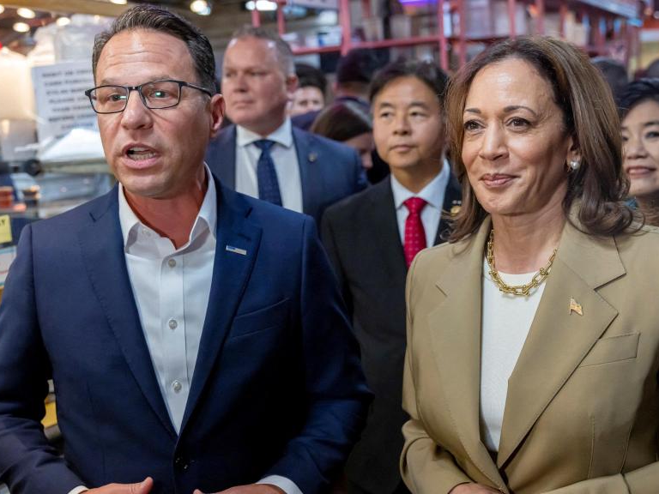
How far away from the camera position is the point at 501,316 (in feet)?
6.19

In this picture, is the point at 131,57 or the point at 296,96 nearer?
the point at 131,57

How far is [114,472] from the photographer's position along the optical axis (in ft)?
5.83

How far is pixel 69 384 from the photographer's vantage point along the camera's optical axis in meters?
1.80

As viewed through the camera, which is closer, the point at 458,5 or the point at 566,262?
the point at 566,262

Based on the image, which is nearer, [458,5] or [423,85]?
[423,85]

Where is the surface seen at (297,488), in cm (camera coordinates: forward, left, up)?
(180, 7, -52)

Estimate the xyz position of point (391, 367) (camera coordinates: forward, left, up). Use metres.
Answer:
(2.75, -0.21, -0.40)

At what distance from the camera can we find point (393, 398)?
2.78 meters

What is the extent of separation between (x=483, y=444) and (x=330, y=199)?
6.35 feet

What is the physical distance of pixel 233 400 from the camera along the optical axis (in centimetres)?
178

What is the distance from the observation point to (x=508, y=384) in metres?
1.77

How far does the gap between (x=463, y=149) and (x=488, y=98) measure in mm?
135

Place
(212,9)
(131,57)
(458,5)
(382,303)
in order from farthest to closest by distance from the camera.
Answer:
(458,5)
(212,9)
(382,303)
(131,57)

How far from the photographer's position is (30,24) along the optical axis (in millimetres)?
2861

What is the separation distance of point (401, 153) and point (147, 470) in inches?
64.9

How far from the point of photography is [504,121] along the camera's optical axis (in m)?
1.83

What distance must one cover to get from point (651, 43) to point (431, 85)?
21.4 metres

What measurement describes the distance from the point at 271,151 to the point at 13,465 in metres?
2.12

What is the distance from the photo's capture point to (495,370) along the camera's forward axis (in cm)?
184

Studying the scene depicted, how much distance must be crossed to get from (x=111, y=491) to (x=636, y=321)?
111 cm

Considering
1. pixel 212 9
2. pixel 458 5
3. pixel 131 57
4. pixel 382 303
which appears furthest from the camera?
pixel 458 5

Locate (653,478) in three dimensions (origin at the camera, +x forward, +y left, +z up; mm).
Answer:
(1642, -647, -464)
